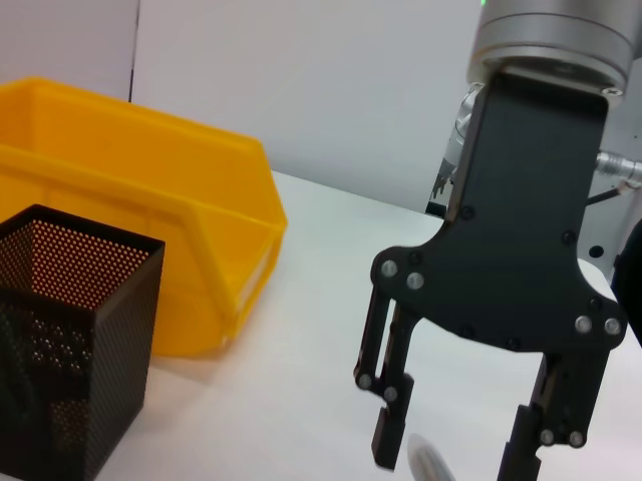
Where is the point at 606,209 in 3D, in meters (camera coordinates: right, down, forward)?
(0.920, -0.105, 1.943)

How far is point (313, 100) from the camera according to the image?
76.1 centimetres

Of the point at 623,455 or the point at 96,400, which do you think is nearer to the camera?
the point at 96,400

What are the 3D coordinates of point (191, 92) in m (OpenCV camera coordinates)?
(-0.154, -0.189, 0.770)

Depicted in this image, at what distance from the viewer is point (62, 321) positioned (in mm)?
252

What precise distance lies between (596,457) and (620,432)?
0.149 feet

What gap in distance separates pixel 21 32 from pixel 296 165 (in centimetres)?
34.3

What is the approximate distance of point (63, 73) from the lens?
0.67 m

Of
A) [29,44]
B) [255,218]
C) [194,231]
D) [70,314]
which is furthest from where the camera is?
[29,44]

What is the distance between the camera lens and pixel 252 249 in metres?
0.48

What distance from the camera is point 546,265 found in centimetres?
19.9

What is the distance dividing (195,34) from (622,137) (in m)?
1.54

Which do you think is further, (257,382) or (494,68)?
(257,382)

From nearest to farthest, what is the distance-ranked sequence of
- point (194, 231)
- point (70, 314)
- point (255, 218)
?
1. point (70, 314)
2. point (194, 231)
3. point (255, 218)

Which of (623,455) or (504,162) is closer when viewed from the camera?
(504,162)

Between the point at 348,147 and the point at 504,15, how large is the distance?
0.60 meters

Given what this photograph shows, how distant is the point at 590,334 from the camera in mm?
202

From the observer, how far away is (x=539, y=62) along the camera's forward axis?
18.1cm

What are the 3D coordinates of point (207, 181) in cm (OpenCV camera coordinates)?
(-8.3, -4.8, 47.3)

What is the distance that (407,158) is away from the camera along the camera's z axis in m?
0.78

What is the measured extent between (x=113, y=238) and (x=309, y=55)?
48.9 centimetres

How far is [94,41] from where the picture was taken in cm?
66.1

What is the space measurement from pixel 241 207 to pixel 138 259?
6.63 inches
